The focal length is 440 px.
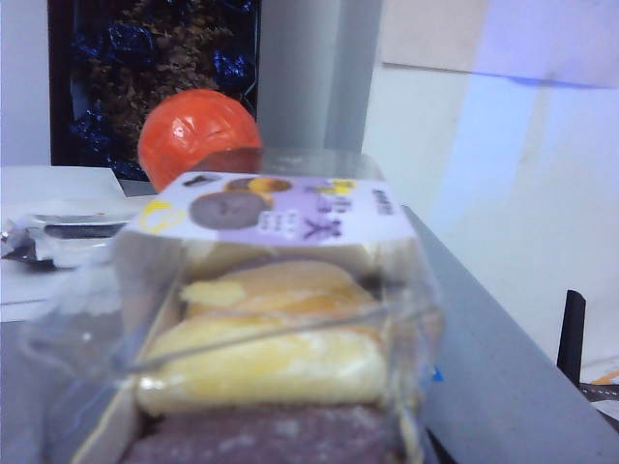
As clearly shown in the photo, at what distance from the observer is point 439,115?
48.9cm

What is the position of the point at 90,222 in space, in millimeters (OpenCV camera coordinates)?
(-119, -4, 235)

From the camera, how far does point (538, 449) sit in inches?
5.14

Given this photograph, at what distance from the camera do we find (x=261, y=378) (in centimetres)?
8.5

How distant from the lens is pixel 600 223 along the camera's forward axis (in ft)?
1.927

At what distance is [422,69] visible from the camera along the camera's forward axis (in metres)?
0.467

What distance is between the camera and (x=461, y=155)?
512 mm

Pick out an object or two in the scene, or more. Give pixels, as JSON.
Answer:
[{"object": "clear-wrapped snack box", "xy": [272, 320]}]

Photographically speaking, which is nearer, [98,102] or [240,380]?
[240,380]

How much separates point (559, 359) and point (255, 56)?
442 mm

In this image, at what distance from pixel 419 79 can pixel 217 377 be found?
0.449 metres

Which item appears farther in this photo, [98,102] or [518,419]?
[98,102]

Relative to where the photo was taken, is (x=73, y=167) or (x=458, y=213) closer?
(x=73, y=167)

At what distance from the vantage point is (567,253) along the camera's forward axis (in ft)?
1.953

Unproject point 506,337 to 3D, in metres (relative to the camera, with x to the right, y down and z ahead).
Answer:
(0.081, 0.046, 0.188)

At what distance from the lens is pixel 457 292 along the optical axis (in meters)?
0.223

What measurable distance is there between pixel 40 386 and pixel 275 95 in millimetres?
566

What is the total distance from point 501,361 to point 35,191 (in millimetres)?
283
